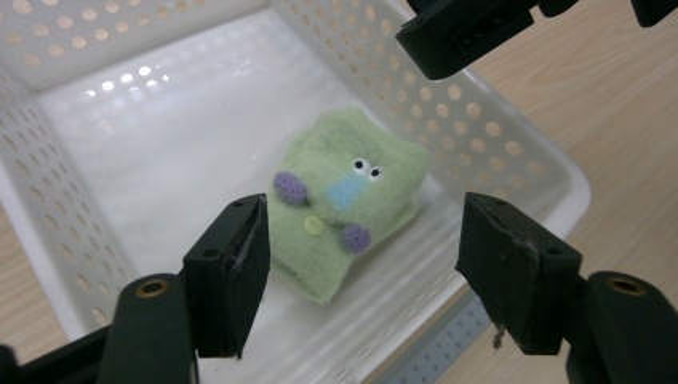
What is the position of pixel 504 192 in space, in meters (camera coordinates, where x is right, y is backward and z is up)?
(0.099, -0.208, 0.000)

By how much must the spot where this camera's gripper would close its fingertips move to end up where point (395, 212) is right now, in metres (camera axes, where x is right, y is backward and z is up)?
(0.023, -0.085, -0.004)

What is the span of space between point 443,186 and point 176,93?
0.684ft

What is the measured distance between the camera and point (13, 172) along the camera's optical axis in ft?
0.457

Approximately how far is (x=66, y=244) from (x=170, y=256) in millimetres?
71

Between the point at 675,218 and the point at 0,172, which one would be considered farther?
the point at 675,218

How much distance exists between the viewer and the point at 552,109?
0.299 m

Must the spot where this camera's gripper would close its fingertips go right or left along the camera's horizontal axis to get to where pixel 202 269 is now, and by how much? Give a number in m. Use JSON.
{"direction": "left", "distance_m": 0.037}

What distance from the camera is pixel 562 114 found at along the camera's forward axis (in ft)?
0.978

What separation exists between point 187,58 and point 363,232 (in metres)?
0.204

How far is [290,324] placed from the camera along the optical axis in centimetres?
19.9

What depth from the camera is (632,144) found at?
29.4cm

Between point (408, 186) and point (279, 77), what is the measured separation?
0.146m

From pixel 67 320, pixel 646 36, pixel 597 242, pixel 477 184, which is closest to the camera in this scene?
pixel 67 320

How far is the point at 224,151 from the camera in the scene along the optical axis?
0.243 meters

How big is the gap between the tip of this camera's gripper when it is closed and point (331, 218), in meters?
0.076

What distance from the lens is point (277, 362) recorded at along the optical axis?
190mm

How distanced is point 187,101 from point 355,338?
0.202 meters

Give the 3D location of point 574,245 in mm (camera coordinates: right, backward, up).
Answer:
(167, -244, -38)

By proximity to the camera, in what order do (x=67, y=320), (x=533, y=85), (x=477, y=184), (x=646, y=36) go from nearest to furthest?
(x=67, y=320) → (x=477, y=184) → (x=533, y=85) → (x=646, y=36)

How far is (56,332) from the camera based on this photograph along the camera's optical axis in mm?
182

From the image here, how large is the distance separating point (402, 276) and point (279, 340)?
83 mm

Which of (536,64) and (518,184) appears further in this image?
(536,64)

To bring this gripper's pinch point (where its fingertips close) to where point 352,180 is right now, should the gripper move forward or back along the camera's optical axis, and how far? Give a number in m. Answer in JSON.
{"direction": "forward", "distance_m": 0.085}

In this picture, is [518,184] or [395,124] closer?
[518,184]

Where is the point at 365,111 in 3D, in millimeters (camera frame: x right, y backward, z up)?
(21, -273, 64)

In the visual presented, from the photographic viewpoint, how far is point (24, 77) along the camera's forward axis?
0.231 meters
